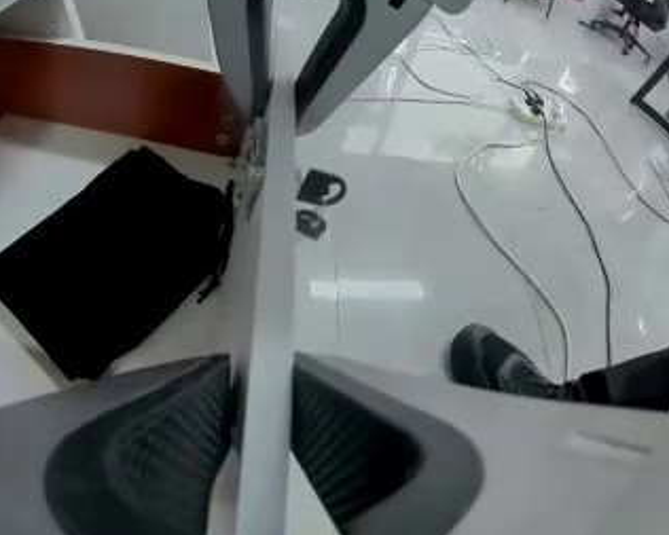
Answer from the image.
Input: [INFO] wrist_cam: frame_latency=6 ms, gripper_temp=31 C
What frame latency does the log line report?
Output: The log line reports a frame latency of 6 ms.
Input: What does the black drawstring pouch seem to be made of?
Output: It seems to be made of soft fabric.
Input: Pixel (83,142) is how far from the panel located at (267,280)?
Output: Around 25.9 cm.
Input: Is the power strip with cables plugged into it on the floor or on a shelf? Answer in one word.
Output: Floor
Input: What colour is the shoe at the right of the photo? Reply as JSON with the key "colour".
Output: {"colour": "black"}
